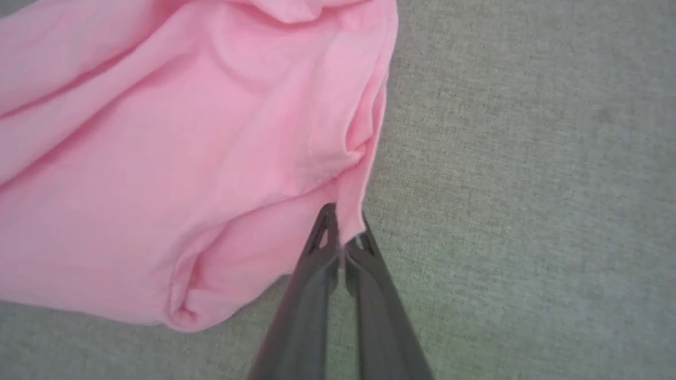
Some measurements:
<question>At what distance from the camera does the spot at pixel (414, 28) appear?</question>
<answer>Approx. 13.0 cm</answer>
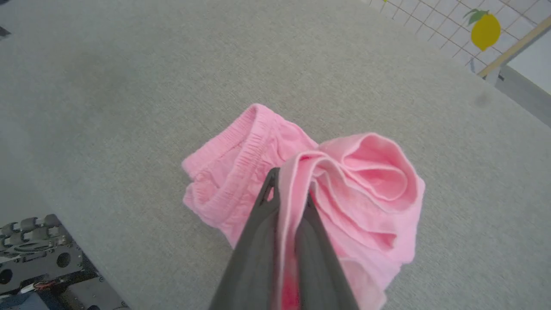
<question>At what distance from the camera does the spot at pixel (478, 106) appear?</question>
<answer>Approx. 25.3 cm</answer>
